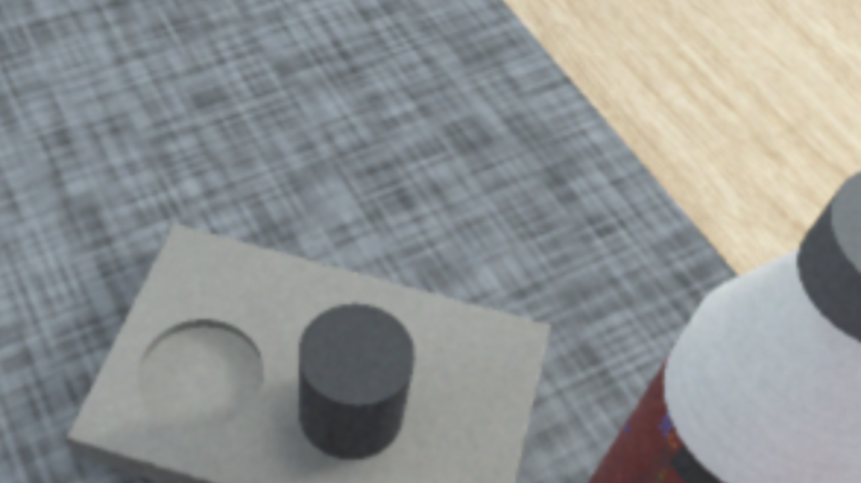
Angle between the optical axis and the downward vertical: 37 deg
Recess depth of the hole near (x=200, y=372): 0.4 centimeters
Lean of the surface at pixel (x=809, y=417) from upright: 20 deg
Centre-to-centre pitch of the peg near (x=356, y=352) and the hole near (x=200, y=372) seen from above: 4.6 centimeters
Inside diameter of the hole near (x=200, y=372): 3.7 centimeters
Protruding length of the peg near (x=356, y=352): 3.4 centimeters
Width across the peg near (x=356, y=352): 3.1 centimeters
